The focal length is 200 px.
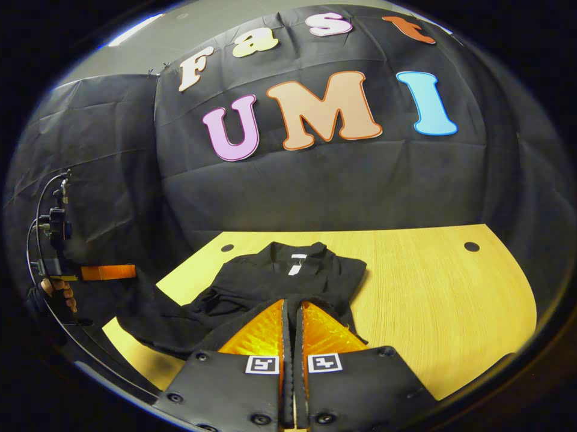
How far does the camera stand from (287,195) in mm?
795

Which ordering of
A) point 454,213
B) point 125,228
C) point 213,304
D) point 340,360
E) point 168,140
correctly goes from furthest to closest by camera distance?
point 168,140 > point 125,228 > point 454,213 > point 213,304 > point 340,360

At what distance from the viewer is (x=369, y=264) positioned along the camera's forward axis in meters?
0.482

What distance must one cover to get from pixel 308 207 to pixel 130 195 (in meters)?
0.973

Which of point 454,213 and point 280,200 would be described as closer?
point 454,213

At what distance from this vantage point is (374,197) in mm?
661

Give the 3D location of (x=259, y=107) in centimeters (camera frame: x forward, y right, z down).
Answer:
(68.5, -11.1, -50.1)

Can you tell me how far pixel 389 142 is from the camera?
567 mm

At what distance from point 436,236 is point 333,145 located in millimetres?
496

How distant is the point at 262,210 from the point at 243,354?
31.95 inches

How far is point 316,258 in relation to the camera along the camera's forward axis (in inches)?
21.02

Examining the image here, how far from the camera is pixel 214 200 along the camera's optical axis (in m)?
0.954

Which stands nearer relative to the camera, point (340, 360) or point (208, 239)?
point (340, 360)

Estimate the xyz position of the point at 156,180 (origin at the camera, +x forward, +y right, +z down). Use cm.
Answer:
(101.3, -80.9, -27.5)

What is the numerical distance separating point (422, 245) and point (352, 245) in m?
0.229

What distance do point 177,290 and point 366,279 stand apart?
55.4 cm

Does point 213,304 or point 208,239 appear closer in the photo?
point 213,304

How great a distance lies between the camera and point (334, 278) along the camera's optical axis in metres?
0.439

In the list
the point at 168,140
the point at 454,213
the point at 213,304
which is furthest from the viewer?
the point at 168,140

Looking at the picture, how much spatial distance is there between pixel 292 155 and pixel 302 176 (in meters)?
0.102

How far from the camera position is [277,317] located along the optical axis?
11.0cm

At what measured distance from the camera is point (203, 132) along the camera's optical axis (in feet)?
2.717

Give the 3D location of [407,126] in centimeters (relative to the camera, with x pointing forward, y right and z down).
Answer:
(51.7, 39.7, -35.7)
